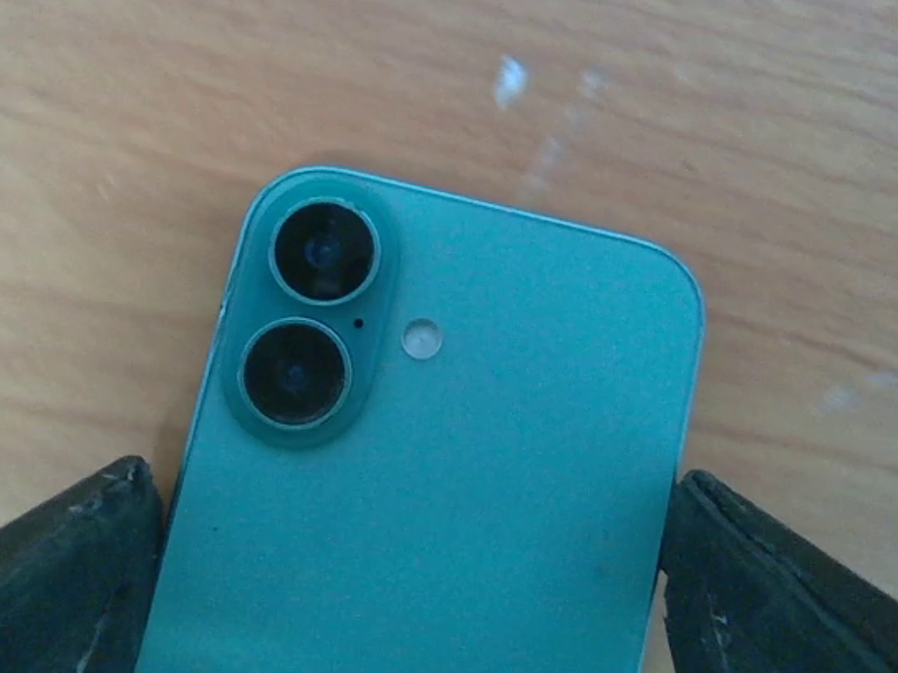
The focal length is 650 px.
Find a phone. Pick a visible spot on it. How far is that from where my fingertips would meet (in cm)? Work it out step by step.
Where the fingertips would meet: pixel (415, 493), depth ~ 9.6 cm
Phone: pixel (436, 436), depth ~ 8.8 cm
Forward = object depth - fingertip depth = 8.8 - 9.6 = -0.8 cm
Right of the fingertips ~ 0.3 cm
Down from the fingertips ~ -1.0 cm
Total distance = sqrt(forward**2 + right**2 + down**2) = sqrt((-0.8)**2 + 0.3**2 + (-1.0)**2) = 1.3 cm
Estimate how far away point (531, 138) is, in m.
0.104
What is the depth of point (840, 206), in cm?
10.5
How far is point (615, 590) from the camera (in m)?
0.088
